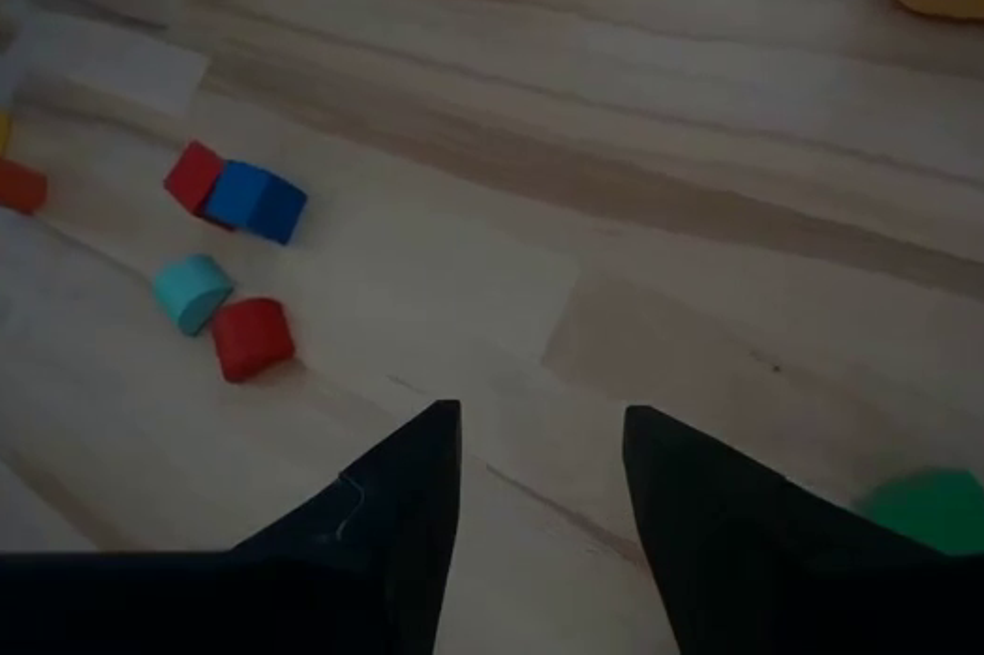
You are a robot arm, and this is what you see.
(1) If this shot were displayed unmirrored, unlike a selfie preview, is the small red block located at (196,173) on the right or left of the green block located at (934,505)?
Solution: Left
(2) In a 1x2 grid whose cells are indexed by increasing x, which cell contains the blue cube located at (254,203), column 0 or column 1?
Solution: Column 0
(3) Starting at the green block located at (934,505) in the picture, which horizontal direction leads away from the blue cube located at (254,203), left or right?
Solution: Right
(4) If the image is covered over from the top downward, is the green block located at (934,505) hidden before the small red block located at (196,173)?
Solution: No
